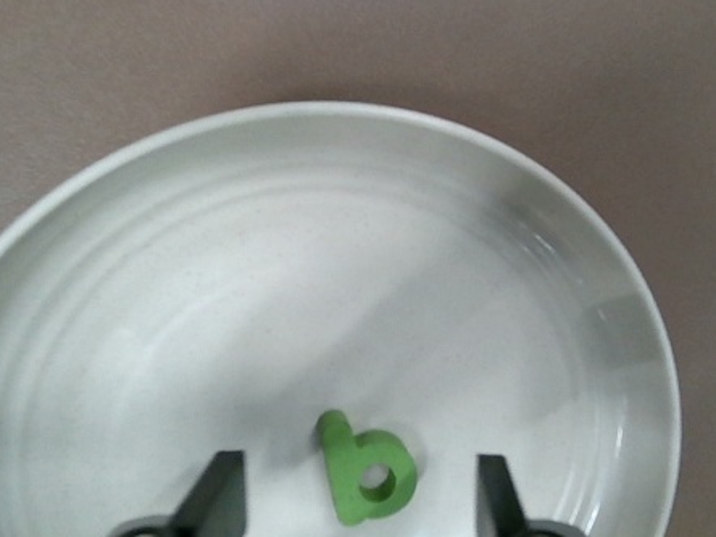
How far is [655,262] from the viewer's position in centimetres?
18.7

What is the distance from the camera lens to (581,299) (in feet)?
0.558

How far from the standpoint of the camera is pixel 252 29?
0.519 feet

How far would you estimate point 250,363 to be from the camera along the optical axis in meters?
0.172

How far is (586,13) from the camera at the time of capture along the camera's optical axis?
0.169 meters

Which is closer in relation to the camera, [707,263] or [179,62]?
[179,62]

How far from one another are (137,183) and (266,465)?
0.085m

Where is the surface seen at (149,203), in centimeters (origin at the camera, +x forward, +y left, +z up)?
(15.2, 4.9, 1.5)

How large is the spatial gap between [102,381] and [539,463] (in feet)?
0.418

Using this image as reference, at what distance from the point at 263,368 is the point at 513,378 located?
0.072 meters

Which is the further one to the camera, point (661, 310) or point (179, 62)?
point (661, 310)

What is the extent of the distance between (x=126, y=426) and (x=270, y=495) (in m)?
0.044

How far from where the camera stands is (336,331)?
0.568ft

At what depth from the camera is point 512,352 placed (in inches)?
7.10

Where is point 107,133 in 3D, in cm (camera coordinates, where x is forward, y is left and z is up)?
(15.8, 6.2, 3.4)

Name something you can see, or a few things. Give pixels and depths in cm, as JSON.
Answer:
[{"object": "beige plate", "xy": [208, 273], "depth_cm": 16.5}]

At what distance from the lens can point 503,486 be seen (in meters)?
0.136

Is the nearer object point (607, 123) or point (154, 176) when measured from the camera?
point (154, 176)
